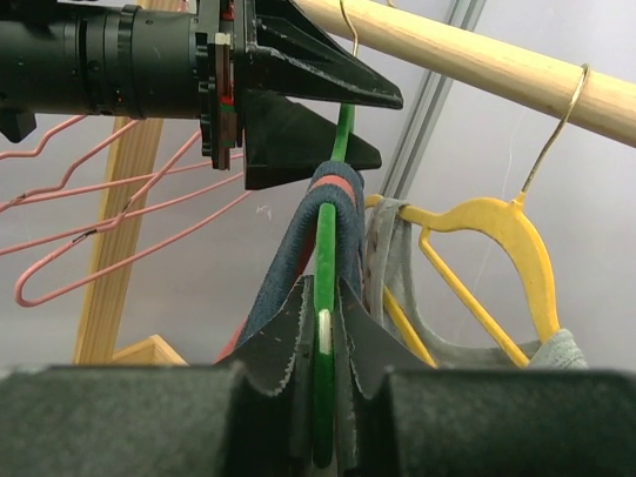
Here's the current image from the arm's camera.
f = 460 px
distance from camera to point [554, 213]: 46.4 cm.
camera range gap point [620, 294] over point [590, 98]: 16.9 cm.
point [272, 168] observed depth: 26.0 cm.
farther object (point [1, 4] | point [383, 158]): Point [383, 158].
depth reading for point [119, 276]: 54.9 cm.
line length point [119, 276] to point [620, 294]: 52.3 cm.
